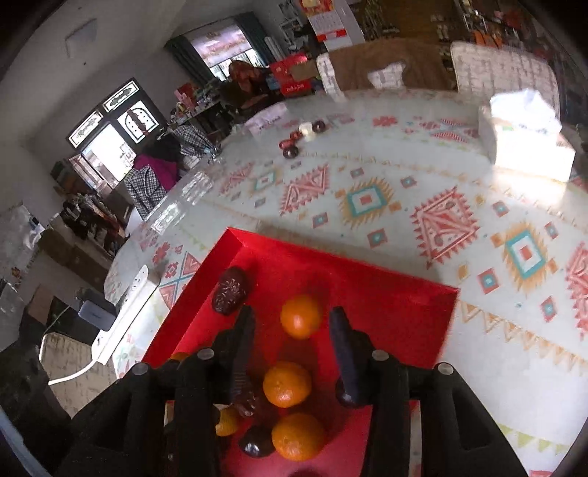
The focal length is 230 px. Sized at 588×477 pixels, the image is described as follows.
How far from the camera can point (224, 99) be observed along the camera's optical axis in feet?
8.636

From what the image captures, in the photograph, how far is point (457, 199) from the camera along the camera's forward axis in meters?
0.181

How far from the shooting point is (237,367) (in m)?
0.075

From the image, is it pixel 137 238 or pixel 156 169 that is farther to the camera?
pixel 156 169

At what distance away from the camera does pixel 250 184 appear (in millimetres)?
369

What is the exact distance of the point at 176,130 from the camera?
0.872 m

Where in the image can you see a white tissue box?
(525, 135)

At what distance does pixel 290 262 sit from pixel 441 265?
0.140 meters

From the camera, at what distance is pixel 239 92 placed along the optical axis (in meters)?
2.662

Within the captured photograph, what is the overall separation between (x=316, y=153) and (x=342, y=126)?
10.0 centimetres

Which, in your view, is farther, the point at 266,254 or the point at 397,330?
the point at 266,254

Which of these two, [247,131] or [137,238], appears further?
[247,131]

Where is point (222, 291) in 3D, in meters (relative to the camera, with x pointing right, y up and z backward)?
(-0.064, -0.036, -0.204)

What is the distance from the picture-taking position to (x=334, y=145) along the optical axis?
33.5 cm

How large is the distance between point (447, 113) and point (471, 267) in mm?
322

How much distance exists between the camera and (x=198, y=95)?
2868 mm

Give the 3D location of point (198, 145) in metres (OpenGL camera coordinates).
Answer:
(-0.440, 0.515, -0.927)

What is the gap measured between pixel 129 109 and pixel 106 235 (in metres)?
2.710
